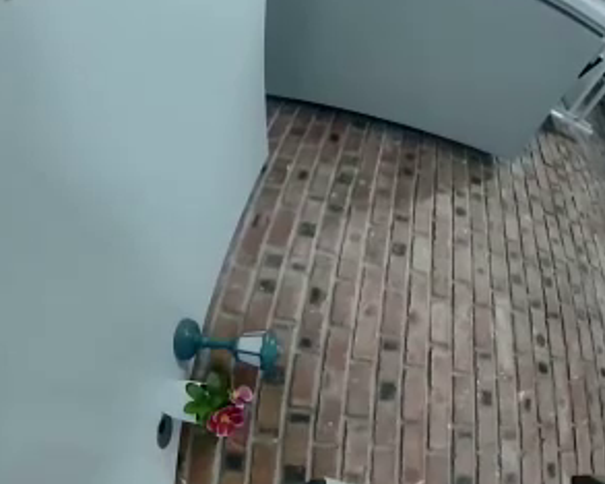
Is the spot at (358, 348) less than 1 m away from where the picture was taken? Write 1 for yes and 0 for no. 1
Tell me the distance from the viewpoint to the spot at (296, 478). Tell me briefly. Around 0.502 m.
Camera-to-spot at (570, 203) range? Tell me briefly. Roughly 0.913 m.
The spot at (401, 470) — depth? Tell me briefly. Around 0.485 m.
